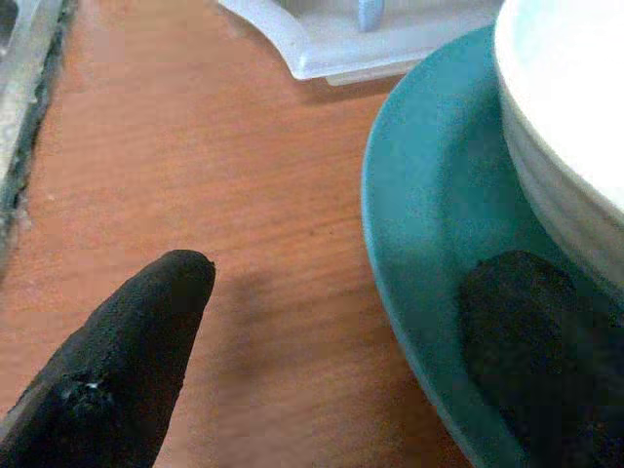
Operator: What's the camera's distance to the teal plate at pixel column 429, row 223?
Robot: Roughly 11.1 cm from the viewpoint.
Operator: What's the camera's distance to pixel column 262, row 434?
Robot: Roughly 10.2 cm from the viewpoint.
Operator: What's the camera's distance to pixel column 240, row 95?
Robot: Roughly 20.1 cm from the viewpoint.
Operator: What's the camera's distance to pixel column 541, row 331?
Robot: Roughly 6.7 cm from the viewpoint.
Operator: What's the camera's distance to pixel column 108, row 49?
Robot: Roughly 24.7 cm from the viewpoint.
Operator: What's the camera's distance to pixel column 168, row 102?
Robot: Roughly 20.3 cm from the viewpoint.
